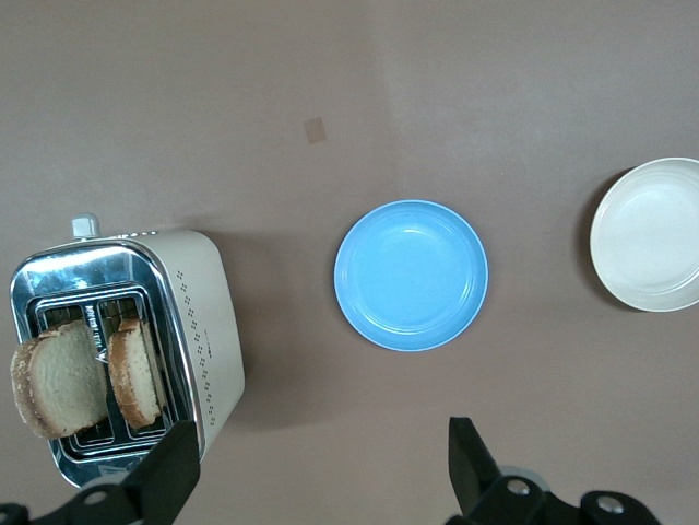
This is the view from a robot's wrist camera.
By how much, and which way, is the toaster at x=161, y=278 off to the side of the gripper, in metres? left 0.168 m
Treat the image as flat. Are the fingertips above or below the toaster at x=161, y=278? below
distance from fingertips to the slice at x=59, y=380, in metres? around 0.335 m
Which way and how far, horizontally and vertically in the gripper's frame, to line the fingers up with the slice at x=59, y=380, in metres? left 0.255 m, down 0.058 m
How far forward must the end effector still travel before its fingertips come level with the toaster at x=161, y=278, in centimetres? around 23.0 cm
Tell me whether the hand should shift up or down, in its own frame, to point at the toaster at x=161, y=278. up
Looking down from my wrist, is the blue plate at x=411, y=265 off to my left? no
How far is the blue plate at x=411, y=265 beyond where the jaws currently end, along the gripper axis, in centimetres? around 40.1 cm
